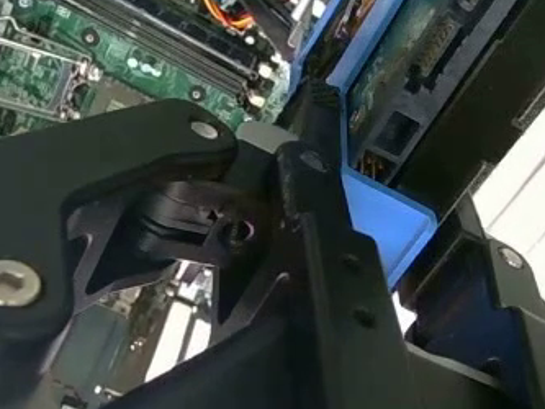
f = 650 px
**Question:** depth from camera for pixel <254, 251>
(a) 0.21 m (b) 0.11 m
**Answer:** (b) 0.11 m

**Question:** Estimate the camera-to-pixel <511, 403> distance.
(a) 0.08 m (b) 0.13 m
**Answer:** (a) 0.08 m

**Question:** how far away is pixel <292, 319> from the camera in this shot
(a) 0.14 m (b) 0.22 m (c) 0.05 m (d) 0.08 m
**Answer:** (d) 0.08 m

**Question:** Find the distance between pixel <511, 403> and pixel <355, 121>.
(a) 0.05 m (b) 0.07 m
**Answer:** (b) 0.07 m

